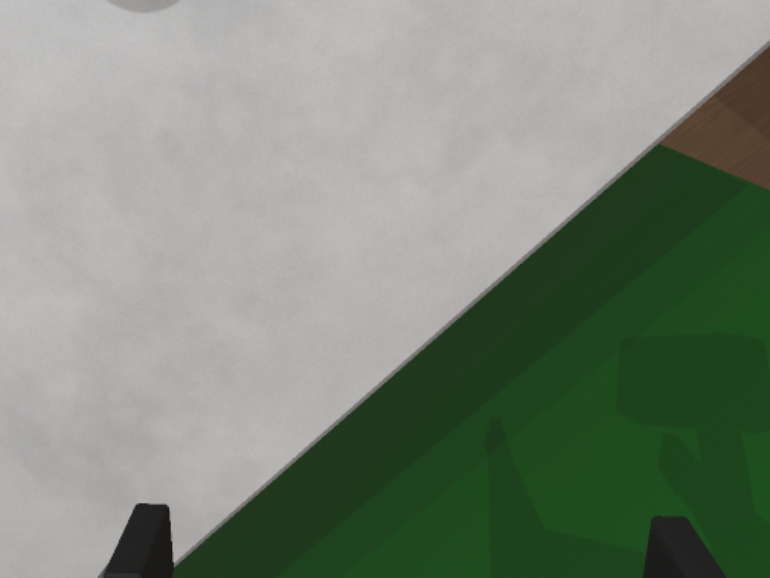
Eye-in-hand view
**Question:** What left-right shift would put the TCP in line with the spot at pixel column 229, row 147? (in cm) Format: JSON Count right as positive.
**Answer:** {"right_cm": -4.7}

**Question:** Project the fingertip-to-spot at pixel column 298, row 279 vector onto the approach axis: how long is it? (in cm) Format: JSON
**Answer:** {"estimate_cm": 10.6}

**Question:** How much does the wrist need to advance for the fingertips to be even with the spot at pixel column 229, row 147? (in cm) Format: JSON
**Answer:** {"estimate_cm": 10.5}

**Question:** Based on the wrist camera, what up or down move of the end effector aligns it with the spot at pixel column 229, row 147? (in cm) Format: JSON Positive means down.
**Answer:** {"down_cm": -5.6}

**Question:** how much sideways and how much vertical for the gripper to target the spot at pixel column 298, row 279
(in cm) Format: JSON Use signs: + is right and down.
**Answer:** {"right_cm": -2.8, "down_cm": -1.6}

